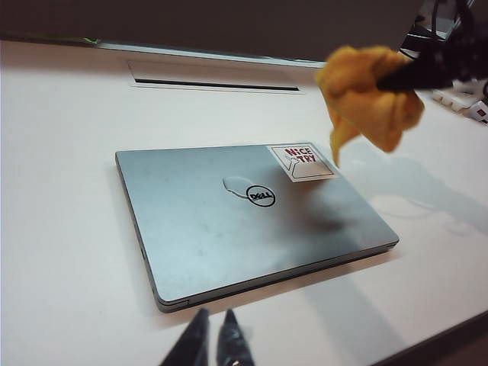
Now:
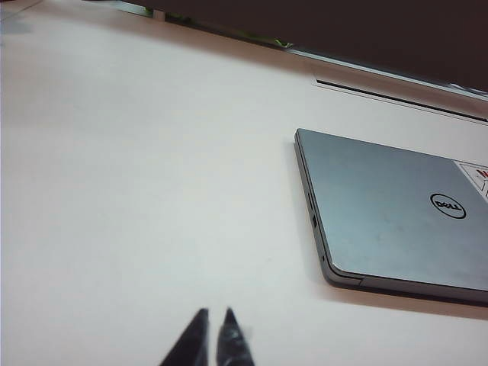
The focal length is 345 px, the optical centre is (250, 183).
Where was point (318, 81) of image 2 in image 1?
[136, 80]
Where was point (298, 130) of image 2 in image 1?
[116, 153]
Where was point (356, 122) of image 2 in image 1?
[180, 122]
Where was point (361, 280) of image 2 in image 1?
[187, 301]
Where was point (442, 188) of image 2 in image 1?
[256, 179]
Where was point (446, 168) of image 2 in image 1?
[259, 155]
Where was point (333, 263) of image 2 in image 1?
[160, 296]
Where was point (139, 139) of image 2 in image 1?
out of view
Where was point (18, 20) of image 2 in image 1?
out of view
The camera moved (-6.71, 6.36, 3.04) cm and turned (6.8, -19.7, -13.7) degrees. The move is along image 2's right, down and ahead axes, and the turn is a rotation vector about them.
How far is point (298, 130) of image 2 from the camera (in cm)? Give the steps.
In image 1: (116, 153)
Lens distortion: small
Without the rotation = (116, 153) rotated by (-6.8, 19.7, 13.7) degrees = (246, 180)
Parallax in x = 246 - 298 = -52 px
Pixels from centre = 246 - 250 = -4 px
Depth = (focal length * move right - pixels from centre * move ahead) / parallax = (345 * (-6.71) - (-4) * 3.04) / (-52) = (-2314.95 - (-12.16)) / (-52) = -2302.79 / (-52) = 44.3 cm
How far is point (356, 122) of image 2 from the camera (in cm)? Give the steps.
In image 1: (180, 122)
Lens distortion: small
Without the rotation = (180, 122) rotated by (-6.8, 19.7, 13.7) degrees = (310, 163)
Parallax in x = 310 - 356 = -46 px
Pixels from centre = 310 - 250 = 60 px
Depth = (focal length * move right - pixels from centre * move ahead) / parallax = (345 * (-6.71) - 60 * 3.04) / (-46) = (-2314.95 - 182.4) / (-46) = -2497.35 / (-46) = 54.3 cm
